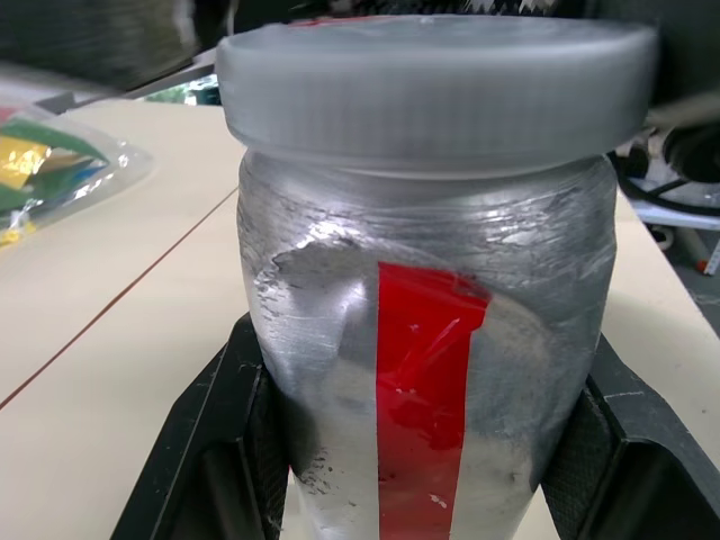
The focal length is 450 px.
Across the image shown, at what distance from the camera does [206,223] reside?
1.130 feet

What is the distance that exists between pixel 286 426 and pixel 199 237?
282 mm

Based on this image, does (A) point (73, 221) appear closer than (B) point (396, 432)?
No

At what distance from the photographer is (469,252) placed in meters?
0.054

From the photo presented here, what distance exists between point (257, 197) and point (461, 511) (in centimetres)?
5.7

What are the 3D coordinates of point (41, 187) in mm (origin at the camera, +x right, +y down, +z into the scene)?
(-231, -60, 318)

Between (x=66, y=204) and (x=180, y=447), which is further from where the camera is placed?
(x=66, y=204)

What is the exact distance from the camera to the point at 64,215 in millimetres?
331

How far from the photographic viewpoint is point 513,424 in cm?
6.0

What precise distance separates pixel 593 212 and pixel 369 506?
0.055 m

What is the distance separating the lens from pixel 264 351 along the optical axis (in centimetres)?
6.5

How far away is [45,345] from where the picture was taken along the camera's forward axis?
0.762 feet

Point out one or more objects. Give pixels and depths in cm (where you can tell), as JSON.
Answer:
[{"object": "lid", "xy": [437, 84]}, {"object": "jar", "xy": [428, 359], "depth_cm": 5.5}]

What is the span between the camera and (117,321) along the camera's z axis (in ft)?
0.816

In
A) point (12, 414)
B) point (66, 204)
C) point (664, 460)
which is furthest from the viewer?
point (66, 204)

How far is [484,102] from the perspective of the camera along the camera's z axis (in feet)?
0.160

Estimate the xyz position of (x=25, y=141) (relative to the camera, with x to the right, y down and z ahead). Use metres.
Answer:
(-0.252, -0.097, 0.330)
